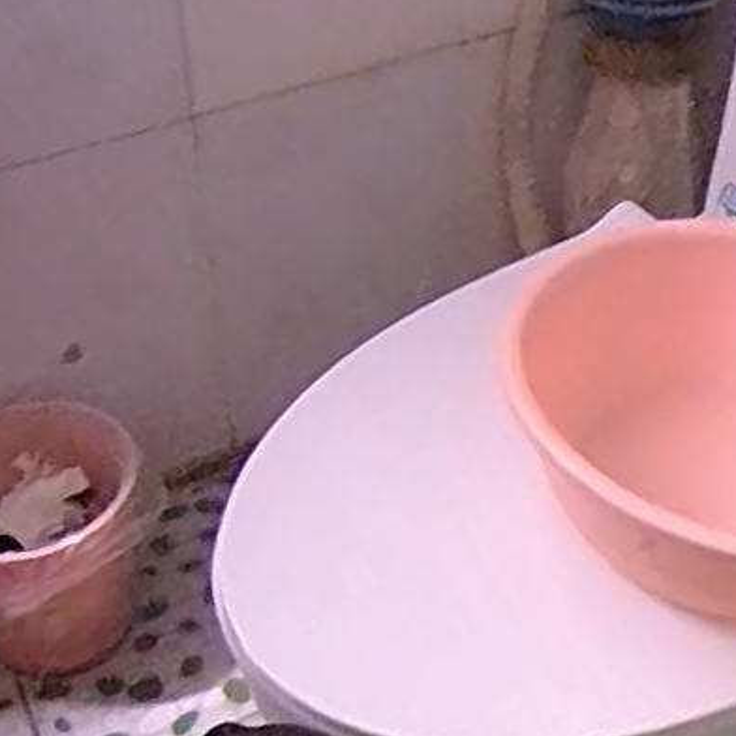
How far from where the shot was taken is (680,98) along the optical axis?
113.8 centimetres

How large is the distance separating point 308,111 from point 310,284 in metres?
0.260

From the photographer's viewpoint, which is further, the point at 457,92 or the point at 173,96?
the point at 457,92

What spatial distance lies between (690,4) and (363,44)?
1.130ft

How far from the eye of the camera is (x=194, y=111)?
111.6 centimetres

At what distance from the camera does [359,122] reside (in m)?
1.202

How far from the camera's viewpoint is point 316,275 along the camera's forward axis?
136.1 cm

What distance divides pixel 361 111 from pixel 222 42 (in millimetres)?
190

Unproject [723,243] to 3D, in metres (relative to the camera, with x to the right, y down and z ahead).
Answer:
(0.229, -0.081, 0.728)

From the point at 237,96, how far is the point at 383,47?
0.162 meters

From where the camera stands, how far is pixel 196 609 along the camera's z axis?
1.205 meters

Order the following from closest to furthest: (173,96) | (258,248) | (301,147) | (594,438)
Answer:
(594,438) → (173,96) → (301,147) → (258,248)

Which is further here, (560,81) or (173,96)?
(560,81)

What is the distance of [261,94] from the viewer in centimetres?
112.3

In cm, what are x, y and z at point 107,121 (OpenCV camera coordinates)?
(-25.4, -24.1, 108.4)

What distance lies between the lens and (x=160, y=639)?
1.175m

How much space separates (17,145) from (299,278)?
0.411 m

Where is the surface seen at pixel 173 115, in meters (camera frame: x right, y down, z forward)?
(-0.195, -0.253, 1.113)

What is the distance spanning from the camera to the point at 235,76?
1.093 metres

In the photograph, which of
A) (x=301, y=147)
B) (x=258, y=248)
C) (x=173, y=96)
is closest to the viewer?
(x=173, y=96)

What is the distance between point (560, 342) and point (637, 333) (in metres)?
0.051

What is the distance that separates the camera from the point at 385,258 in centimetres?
135.2
